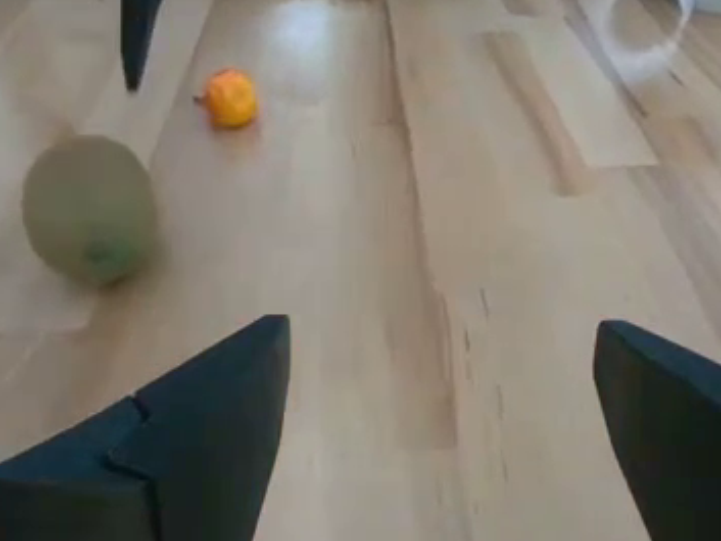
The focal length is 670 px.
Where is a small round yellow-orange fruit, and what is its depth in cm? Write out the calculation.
Location: (227, 101)
Opposite edges: (228, 70), (228, 127)
Size in the image = 127 − 70 = 57 px
Physical size ≈ 3.1 cm
Distance = focal length × physical size ÷ size in the image = 670 × 3.1 ÷ 57 = 36.4 cm
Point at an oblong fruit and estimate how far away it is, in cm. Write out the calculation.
Location: (86, 190)
Opposite edges: (89, 135), (89, 282)
Size in the image = 282 − 135 = 147 px
Physical size ≈ 6.0 cm
Distance = focal length × physical size ÷ size in the image = 670 × 6.0 ÷ 147 = 27.3 cm
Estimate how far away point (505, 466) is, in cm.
22.0
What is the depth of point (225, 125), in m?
0.373
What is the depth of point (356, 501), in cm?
20.9
